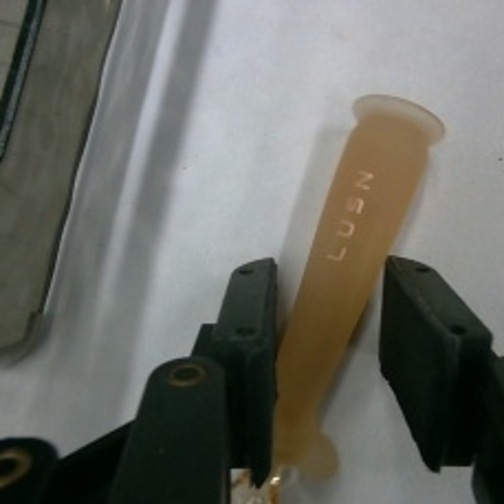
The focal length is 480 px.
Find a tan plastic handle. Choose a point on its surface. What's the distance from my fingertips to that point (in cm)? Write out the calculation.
Where the fingertips would meet: at (331, 296), depth ≈ 11.4 cm
Tan plastic handle: at (353, 265), depth ≈ 9.7 cm
Forward = object depth − fingertip depth = 9.7 − 11.4 = -1.7 cm
Right of the fingertips ≈ 0.3 cm
Down from the fingertips ≈ -0.7 cm
Straight-line distance = √(forward² + right² + down²) = √((-1.7)² + 0.3² + (-0.7)²) = 1.9 cm
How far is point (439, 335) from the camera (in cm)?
7.1
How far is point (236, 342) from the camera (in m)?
0.069
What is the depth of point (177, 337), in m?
0.112
